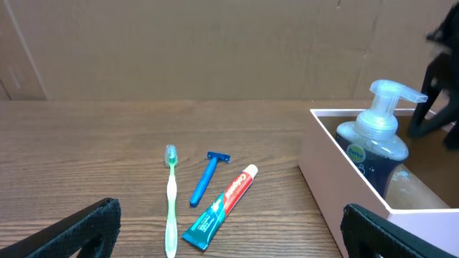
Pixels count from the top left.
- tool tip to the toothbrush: 29.2 cm
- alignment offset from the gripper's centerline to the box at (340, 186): right 12.1 cm, down 9.4 cm
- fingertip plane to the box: 12.9 cm
